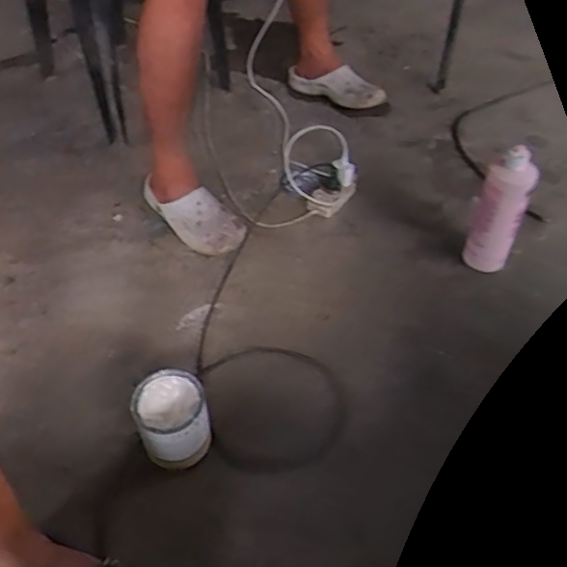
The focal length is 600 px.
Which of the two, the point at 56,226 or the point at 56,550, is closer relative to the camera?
the point at 56,550

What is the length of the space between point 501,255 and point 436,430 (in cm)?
41.1

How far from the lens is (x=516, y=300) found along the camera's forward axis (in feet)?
3.659

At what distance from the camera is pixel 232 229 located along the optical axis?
45.94 inches

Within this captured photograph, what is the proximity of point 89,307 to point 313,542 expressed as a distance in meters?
0.573

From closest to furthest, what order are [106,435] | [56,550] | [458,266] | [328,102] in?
[56,550], [106,435], [458,266], [328,102]

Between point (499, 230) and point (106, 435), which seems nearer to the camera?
point (106, 435)

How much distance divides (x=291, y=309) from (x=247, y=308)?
0.266 ft

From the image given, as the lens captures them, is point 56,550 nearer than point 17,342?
Yes

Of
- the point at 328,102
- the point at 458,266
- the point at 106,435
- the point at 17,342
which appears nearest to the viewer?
the point at 106,435

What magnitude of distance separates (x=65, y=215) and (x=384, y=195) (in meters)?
0.680

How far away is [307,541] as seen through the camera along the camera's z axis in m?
0.808

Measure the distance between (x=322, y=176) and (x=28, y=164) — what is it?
69.8 cm

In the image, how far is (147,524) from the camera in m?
0.817

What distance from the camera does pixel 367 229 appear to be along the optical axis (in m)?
1.256

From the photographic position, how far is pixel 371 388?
98.4 cm

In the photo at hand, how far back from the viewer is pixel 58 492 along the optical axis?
0.851 metres

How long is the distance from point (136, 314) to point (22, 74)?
852 millimetres

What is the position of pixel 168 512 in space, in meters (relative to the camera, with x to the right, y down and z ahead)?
(-0.160, 0.319, 0.833)

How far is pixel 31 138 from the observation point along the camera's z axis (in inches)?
58.28

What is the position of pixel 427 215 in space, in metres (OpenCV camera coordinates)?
(0.308, -0.145, 1.280)

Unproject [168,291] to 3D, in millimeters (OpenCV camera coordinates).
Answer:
(-214, 15, 1113)

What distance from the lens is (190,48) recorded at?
0.982m
